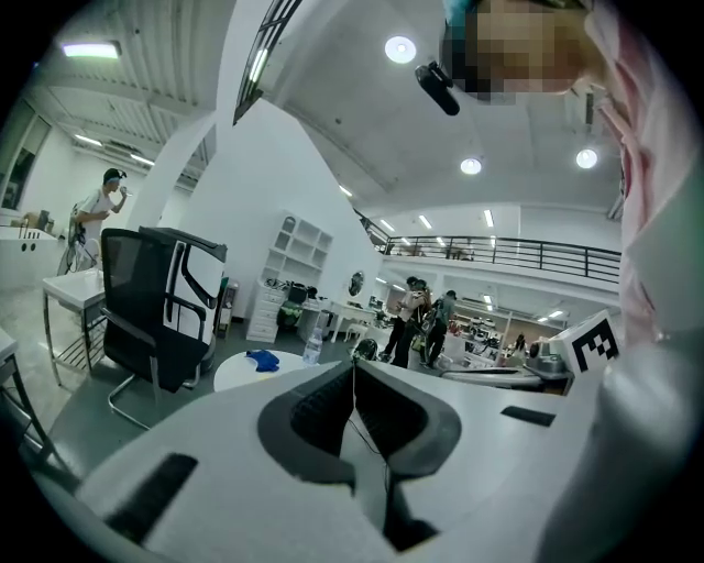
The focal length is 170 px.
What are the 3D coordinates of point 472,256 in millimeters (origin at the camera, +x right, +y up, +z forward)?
(3872, 760, 4571)

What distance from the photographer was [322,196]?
2752 millimetres

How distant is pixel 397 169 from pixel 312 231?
5.002 metres

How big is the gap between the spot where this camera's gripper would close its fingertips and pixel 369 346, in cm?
257.5

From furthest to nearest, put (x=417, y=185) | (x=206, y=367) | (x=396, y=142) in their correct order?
(x=417, y=185)
(x=396, y=142)
(x=206, y=367)

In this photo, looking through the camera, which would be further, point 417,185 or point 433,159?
point 417,185

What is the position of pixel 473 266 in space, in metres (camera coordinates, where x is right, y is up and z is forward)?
(3.127, 0.355, 3.662)

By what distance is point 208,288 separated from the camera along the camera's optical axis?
38.50 inches

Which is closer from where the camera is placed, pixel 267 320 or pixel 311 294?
pixel 267 320

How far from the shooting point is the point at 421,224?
23.093ft

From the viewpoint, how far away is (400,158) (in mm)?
4916

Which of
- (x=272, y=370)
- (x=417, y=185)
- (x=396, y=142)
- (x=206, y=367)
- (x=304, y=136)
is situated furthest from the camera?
(x=417, y=185)

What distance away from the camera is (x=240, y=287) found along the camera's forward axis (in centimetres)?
220.0

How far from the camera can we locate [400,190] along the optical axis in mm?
6202

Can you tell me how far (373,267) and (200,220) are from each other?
3403mm

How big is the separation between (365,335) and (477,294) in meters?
4.518

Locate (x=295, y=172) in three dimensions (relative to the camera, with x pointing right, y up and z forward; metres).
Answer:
(-0.917, 1.792, 2.370)

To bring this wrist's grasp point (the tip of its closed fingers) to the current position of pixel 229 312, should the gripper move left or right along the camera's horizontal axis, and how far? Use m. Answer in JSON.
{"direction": "left", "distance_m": 1.383}

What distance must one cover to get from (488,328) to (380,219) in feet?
19.404

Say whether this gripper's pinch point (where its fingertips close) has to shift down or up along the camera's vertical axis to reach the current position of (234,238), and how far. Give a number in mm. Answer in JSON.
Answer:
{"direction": "up", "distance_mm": 659}

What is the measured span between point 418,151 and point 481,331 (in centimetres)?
567.6

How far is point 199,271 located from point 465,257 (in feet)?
20.341

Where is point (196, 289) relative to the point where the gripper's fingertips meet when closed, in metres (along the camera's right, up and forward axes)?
(-1.073, -0.010, 0.785)

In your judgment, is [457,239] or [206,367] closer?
[206,367]

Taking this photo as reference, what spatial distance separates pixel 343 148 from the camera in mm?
5055

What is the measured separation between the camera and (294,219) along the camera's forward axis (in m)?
2.359

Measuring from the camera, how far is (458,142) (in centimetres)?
338.7
